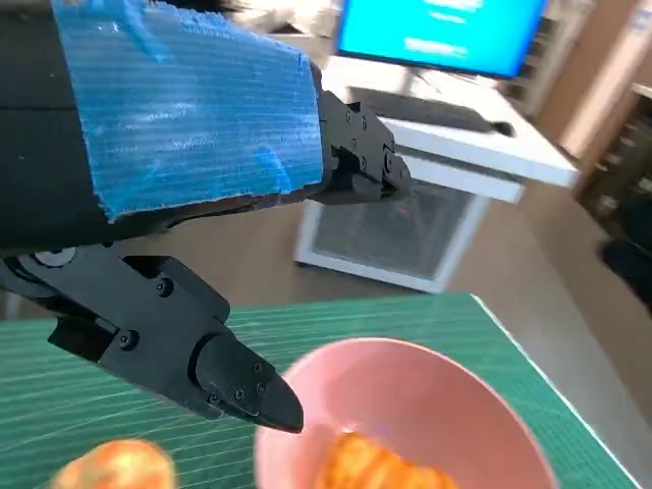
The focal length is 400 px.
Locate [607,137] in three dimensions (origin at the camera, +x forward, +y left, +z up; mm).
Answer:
(2641, -1889, 736)

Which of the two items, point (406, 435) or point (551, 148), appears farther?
point (551, 148)

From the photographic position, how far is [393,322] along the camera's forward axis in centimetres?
49.3

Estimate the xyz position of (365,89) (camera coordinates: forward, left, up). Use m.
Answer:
(1.182, -0.120, 0.469)

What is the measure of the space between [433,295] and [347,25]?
0.79 meters

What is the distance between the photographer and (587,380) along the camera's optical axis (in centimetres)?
146.9

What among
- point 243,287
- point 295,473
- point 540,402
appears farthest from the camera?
point 243,287

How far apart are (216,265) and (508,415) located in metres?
1.36

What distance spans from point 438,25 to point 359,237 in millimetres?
759

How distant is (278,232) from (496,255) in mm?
1147

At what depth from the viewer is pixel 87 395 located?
0.33 metres

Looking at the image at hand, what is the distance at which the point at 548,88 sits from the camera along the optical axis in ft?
11.76

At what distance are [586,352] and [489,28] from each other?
1294 millimetres

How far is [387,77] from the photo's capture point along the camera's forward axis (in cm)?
134.6

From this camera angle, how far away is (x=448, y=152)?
1.03m

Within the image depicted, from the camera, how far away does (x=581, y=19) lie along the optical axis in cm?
332.7

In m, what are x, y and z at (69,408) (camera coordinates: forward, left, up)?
(0.323, 0.209, -0.132)

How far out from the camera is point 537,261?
2.11 m

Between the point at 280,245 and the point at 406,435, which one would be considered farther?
the point at 280,245

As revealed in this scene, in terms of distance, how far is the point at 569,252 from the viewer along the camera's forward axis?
228.0 cm

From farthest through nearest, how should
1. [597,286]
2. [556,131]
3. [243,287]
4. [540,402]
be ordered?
[556,131] → [597,286] → [243,287] → [540,402]

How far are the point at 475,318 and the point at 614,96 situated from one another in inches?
118.17

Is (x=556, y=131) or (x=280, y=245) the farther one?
(x=556, y=131)
